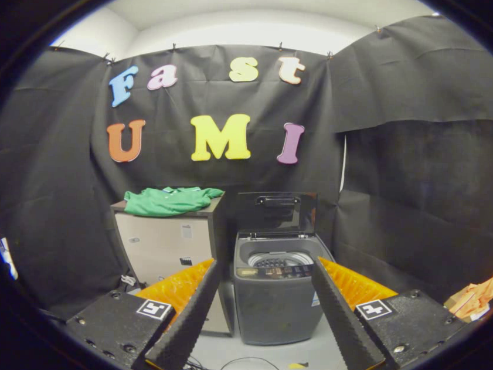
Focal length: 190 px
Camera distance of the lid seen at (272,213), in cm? 83.5 cm
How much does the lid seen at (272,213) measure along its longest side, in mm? 361 mm
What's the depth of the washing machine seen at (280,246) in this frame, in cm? 81.9 cm
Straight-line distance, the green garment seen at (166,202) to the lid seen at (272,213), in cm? 45.8 cm
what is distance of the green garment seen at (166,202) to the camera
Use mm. 555 mm
